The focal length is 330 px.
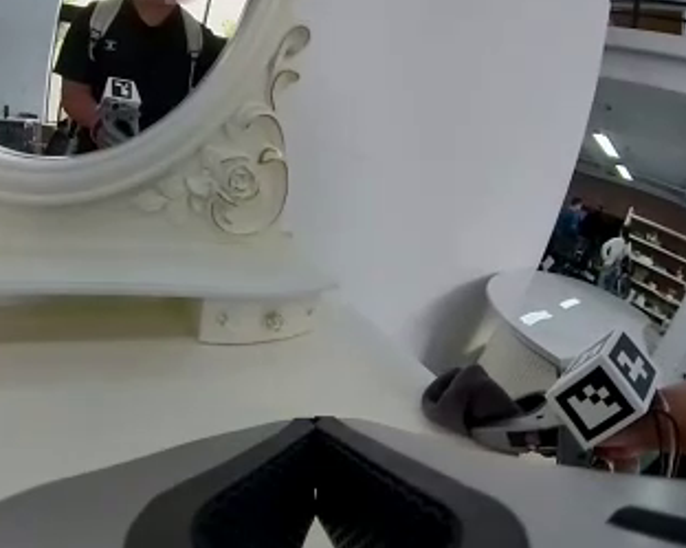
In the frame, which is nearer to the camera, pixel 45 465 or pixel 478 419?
pixel 45 465

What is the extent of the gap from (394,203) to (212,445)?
0.63 meters

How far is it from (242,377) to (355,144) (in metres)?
0.41

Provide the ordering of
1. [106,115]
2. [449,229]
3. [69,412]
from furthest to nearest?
1. [449,229]
2. [106,115]
3. [69,412]

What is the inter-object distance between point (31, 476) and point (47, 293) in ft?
0.54

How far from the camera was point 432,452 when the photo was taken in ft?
0.28

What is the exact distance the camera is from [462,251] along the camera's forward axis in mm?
921

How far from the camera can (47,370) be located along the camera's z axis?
258mm

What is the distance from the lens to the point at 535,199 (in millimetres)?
1098

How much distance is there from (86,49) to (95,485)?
1.472ft

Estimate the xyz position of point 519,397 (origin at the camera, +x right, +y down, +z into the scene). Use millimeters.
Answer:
(222, 154, 383)

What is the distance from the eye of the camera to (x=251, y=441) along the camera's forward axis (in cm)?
8.9

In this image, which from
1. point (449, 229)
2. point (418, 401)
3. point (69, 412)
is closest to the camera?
point (69, 412)

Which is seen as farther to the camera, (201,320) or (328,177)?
(328,177)

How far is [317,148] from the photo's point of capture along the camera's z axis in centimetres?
50.3

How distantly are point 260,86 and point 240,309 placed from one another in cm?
28.6

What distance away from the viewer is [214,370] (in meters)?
0.35

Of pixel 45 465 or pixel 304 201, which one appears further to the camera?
pixel 304 201

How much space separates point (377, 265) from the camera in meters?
0.72

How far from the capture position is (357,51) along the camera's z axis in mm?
459

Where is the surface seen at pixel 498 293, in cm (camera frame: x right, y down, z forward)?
(46.0, 6.0, 94.8)

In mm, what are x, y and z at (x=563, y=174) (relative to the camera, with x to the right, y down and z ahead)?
(900, -391, 1197)

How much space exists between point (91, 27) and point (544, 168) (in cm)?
127.2
